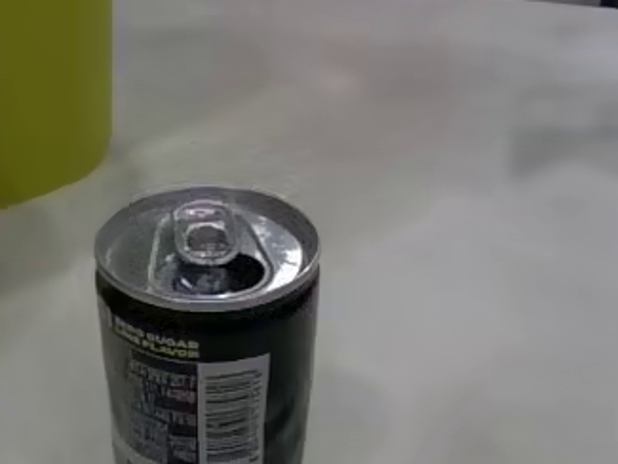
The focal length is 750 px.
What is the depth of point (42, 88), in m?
0.373
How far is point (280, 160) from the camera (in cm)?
44.1
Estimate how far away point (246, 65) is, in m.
0.576
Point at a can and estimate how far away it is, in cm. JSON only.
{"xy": [210, 329], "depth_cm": 15.6}
